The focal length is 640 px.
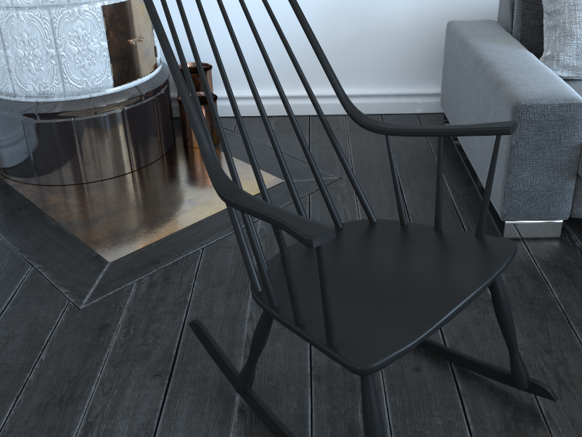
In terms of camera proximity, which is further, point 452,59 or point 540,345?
point 452,59

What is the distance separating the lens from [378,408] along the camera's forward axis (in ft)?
3.74

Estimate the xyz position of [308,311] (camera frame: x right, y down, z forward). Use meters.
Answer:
(0.03, 0.18, 1.24)

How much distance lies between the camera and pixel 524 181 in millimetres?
1944

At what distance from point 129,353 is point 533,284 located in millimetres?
1144

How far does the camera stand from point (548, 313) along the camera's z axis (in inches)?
69.2

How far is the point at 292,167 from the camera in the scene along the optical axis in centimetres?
258

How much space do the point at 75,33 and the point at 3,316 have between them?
1010 millimetres

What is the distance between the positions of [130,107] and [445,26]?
145cm

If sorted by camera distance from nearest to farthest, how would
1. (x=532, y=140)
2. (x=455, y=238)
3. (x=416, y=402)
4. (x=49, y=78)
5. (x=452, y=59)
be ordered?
(x=455, y=238) → (x=416, y=402) → (x=532, y=140) → (x=49, y=78) → (x=452, y=59)

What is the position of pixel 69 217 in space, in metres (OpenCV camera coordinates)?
(-0.78, -0.01, 2.29)

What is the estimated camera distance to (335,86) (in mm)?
1483

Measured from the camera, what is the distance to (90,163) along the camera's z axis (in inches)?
97.5

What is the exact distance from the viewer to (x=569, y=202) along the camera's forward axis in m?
1.98

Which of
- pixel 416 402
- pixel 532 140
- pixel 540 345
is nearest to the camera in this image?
pixel 416 402

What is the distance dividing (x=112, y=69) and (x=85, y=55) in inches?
4.4

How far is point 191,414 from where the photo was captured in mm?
1518

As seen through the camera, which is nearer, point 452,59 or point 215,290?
point 215,290

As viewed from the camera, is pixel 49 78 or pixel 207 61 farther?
pixel 207 61

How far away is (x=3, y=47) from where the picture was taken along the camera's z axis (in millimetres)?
2268

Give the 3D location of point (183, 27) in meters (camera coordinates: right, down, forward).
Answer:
(-0.49, -0.87, 2.87)

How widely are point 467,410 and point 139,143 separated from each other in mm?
1641

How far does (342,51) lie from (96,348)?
1.79 metres
